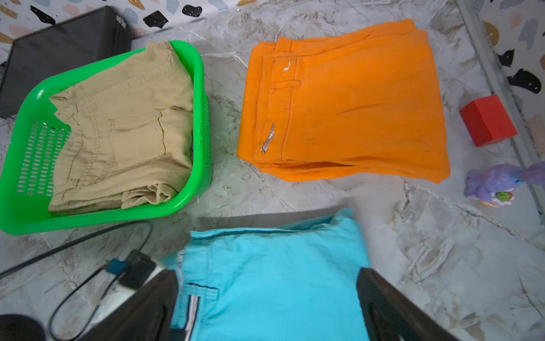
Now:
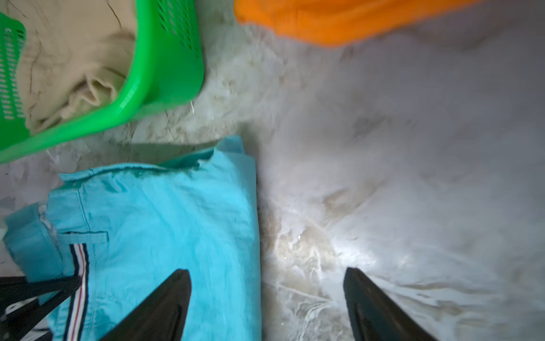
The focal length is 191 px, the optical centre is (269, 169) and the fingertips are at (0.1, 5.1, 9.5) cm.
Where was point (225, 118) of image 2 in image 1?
[221, 209]
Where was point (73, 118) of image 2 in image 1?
[128, 208]
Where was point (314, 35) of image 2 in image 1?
[279, 175]
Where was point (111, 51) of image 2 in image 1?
[168, 174]
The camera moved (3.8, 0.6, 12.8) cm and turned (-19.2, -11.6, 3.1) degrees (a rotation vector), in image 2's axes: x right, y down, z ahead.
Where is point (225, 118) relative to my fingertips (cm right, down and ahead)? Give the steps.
Same point in image 1: (221, 209)
Lens distortion: small
With the camera's turn undone = (221, 209) rotated by (19.2, 11.6, -3.1) degrees = (262, 145)
Shift in x = 262 - 225 = 37 px
Pixels from centre = 262 - 269 = -7 px
Depth = (focal length × move right - pixels from centre × move ahead) / shift = (191 × 3.8 - (-7) × 12.8) / 37 = (725.8 - (-89.6)) / 37 = 815.4 / 37 = 22.0 cm
Right of the camera ≈ -5.1 cm
Down from the camera ≈ -5.5 cm
From the fingertips = (right, down, depth) - fingertips = (-5.1, -5.5, 22.0) - (0.1, 5.1, 9.5) = (-5.2, -10.6, 12.5) cm
Would the fingertips close on that exact spot? no
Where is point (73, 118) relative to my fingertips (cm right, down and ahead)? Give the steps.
Same point in image 1: (128, 208)
Lens distortion: small
With the camera's turn undone = (128, 208) rotated by (19.2, 11.6, -3.1) degrees = (183, 148)
Shift in x = 183 - 73 = 110 px
Pixels from centre = 183 - 269 = -86 px
Depth = (focal length × move right - pixels from centre × move ahead) / shift = (191 × 3.8 - (-86) × 12.8) / 110 = (725.8 - (-1100.8)) / 110 = 1826.6 / 110 = 16.6 cm
Right of the camera ≈ -17.0 cm
Down from the camera ≈ -4.2 cm
From the fingertips = (right, down, depth) - fingertips = (-17.0, -4.2, 16.6) - (0.1, 5.1, 9.5) = (-17.1, -9.3, 7.1) cm
Would the fingertips close on that exact spot? no
